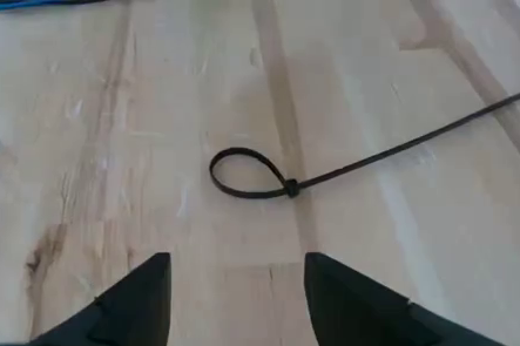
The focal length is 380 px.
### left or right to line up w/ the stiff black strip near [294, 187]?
Right.

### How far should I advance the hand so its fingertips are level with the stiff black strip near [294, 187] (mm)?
Around 86 mm.

